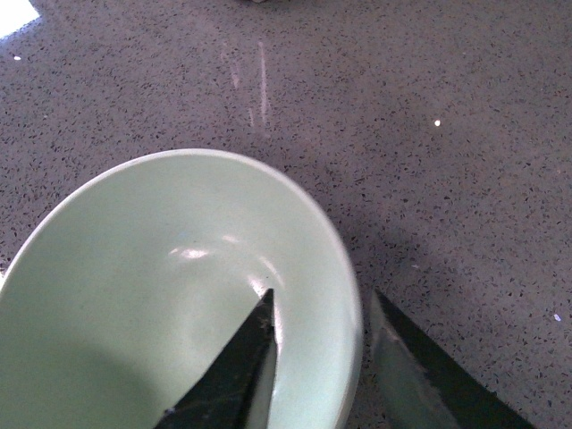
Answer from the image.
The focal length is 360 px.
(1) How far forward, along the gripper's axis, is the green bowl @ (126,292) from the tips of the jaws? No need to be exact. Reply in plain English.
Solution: Looks like 6 centimeters.
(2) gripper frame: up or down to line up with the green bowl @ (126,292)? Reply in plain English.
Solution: Go down.
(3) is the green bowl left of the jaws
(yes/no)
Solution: yes
